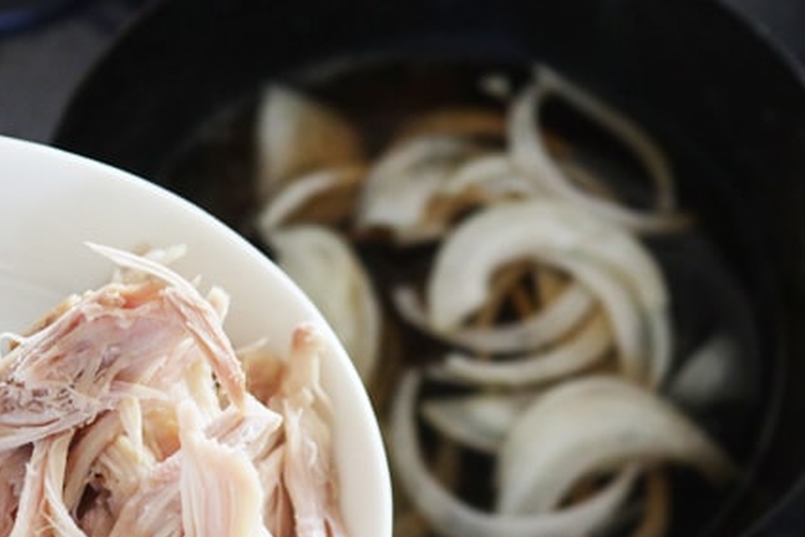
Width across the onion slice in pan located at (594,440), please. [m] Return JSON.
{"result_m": 0.028}
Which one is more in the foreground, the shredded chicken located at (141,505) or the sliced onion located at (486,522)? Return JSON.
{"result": "shredded chicken"}
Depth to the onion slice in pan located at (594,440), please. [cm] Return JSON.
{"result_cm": 46.0}
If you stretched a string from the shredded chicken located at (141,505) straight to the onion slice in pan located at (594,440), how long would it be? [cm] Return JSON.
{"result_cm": 17.7}
